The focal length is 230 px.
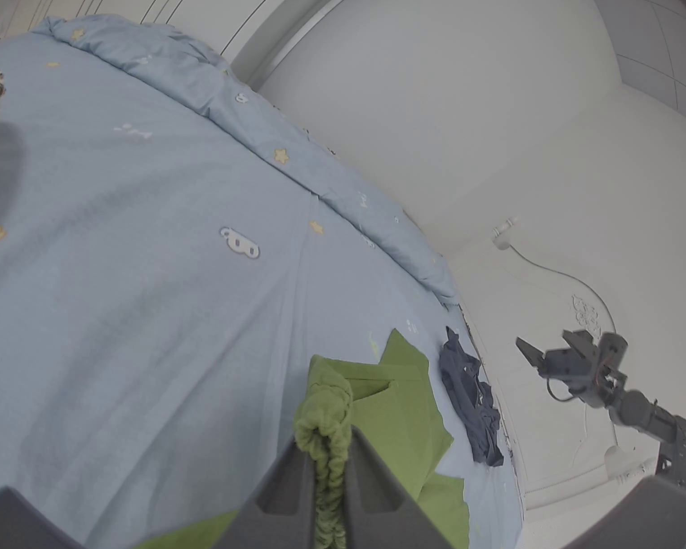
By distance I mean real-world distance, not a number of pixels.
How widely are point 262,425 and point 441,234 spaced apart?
180.4 cm

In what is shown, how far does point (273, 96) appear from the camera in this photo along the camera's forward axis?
1161 mm

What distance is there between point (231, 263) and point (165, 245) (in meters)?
0.069

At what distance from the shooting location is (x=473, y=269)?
1298mm

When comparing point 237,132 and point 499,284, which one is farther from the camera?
point 499,284

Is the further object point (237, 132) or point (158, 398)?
point (237, 132)

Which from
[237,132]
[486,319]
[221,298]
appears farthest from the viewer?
[486,319]

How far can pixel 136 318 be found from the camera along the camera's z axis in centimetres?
12.4

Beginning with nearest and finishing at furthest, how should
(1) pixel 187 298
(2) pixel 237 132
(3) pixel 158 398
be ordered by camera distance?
(3) pixel 158 398
(1) pixel 187 298
(2) pixel 237 132

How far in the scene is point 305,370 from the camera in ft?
0.712

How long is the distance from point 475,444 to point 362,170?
5.119 ft

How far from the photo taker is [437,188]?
1.677 m

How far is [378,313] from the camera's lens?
41.9 cm

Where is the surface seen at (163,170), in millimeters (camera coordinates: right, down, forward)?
(-206, -129, 219)

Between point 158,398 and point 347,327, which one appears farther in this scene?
point 347,327

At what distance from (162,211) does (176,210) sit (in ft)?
0.055

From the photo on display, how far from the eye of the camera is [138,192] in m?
0.177

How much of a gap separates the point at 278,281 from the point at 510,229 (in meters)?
1.494

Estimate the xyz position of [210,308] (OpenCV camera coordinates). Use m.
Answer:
(-0.113, 0.027, 0.178)

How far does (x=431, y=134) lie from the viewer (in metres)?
1.394

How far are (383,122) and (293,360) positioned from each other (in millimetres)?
1557

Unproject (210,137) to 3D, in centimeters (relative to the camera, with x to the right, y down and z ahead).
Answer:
(-22.2, -24.2, 33.8)

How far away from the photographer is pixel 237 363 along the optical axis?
0.548ft
